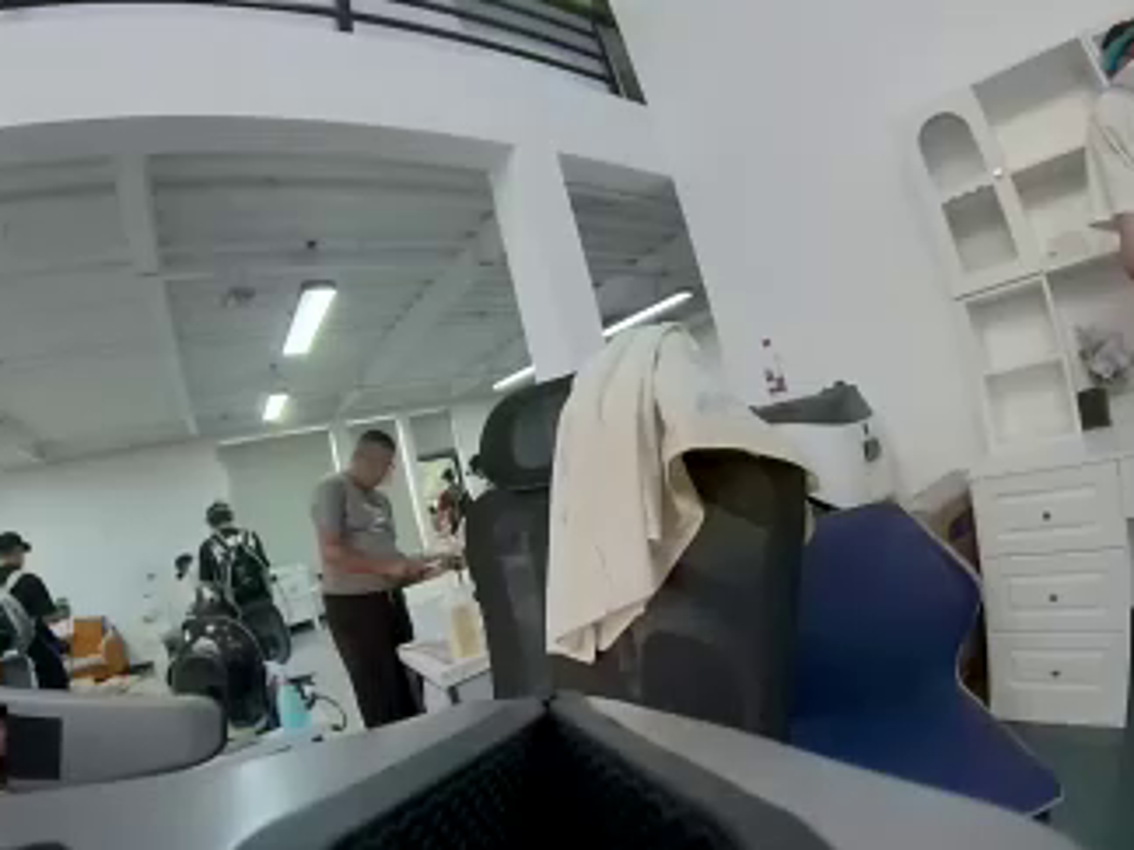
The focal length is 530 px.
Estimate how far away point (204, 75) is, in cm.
137.4
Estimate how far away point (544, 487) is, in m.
0.794
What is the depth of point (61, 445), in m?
4.114
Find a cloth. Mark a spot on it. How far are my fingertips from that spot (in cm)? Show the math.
Where the fingertips would meet: pixel (521, 679), depth ≈ 10.7 cm
Cloth: pixel (645, 407), depth ≈ 62.4 cm
Ahead = object depth - fingertip depth = 62.4 - 10.7 = 51.7 cm
Right of the fingertips ≈ 11.7 cm
Down from the fingertips ≈ -8.2 cm
Distance = sqrt(ahead^2 + right^2 + down^2) = sqrt(51.7^2 + 11.7^2 + (-8.2)^2) = 53.6 cm
